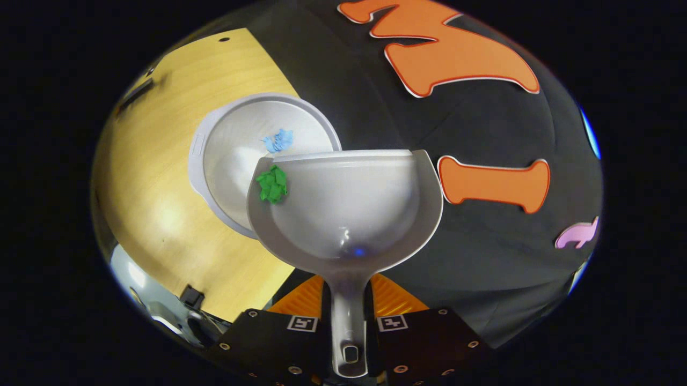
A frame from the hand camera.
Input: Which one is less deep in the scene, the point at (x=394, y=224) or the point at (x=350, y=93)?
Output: The point at (x=394, y=224).
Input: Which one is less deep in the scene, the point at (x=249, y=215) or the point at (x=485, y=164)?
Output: The point at (x=249, y=215).
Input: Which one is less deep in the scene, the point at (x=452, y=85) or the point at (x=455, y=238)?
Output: The point at (x=452, y=85).
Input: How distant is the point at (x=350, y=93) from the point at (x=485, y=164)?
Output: 13.3 inches.
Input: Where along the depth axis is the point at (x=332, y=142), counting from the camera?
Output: 11.2 inches.
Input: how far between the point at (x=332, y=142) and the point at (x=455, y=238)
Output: 15.9 inches.
